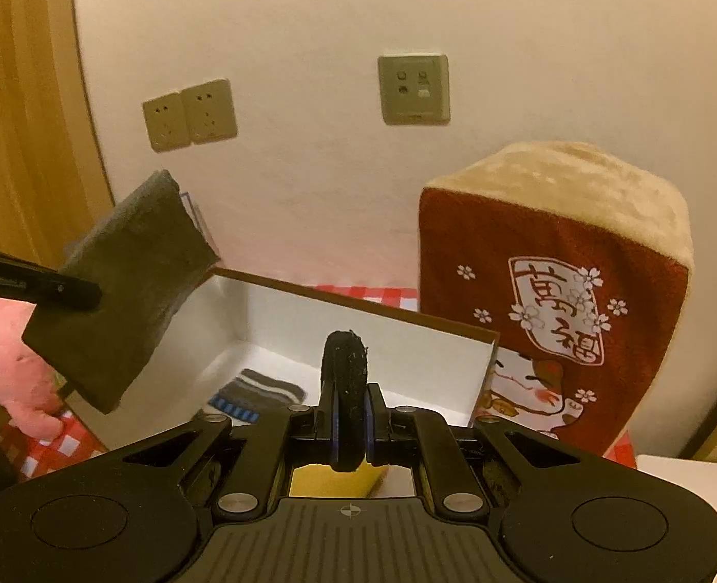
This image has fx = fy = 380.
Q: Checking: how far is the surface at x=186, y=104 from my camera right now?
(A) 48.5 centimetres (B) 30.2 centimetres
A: A
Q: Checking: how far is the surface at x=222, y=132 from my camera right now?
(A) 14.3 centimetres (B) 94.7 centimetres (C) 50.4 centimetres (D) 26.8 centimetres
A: C
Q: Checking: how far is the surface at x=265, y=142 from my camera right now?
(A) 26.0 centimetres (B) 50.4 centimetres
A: B
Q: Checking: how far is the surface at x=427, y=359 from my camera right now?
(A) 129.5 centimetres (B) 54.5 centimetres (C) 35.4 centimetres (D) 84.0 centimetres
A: C
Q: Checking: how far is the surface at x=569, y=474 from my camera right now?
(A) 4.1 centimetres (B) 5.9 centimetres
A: B
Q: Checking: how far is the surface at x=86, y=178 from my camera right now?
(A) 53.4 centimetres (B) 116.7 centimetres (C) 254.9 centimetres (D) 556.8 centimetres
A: A
